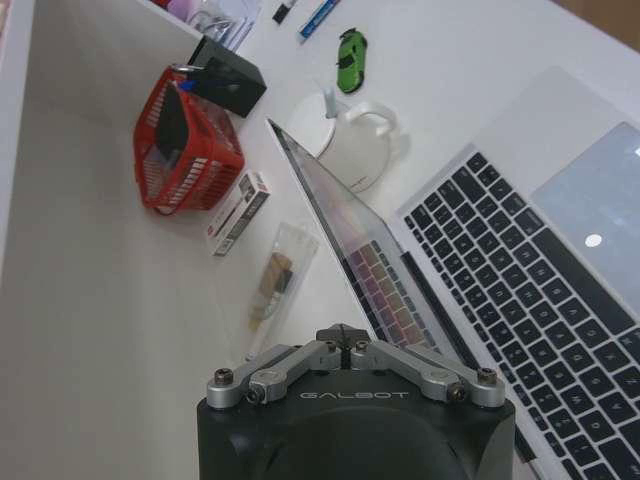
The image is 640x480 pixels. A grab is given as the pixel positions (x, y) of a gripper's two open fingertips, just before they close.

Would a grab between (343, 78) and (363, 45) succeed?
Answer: No

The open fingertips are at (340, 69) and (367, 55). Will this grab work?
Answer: Yes

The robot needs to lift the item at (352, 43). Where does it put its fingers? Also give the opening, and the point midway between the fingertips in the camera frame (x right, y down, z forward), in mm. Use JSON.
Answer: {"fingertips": [[335, 72], [373, 47]], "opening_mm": 68, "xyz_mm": [43, -249, 528]}

